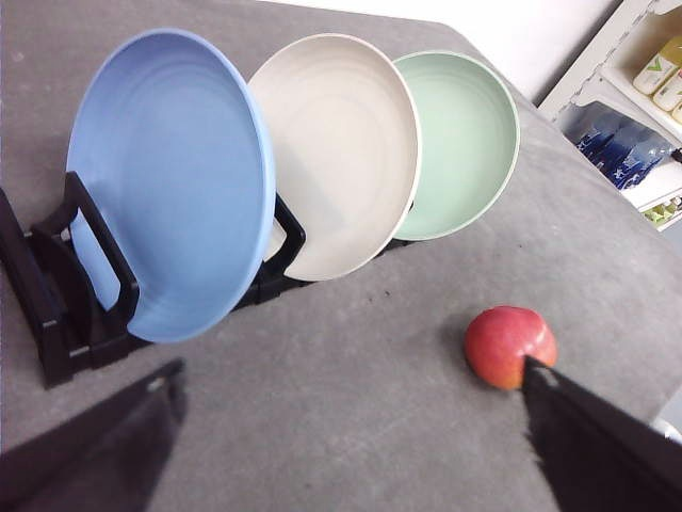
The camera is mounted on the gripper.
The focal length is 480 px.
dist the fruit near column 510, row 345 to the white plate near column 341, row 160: 22.4 cm
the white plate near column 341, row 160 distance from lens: 42.7 cm
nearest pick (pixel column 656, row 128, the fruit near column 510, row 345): the fruit near column 510, row 345
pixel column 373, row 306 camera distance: 47.9 cm
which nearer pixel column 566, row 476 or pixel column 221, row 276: pixel column 566, row 476
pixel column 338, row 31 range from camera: 82.4 cm
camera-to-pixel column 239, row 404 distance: 36.4 cm
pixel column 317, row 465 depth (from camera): 35.9 cm
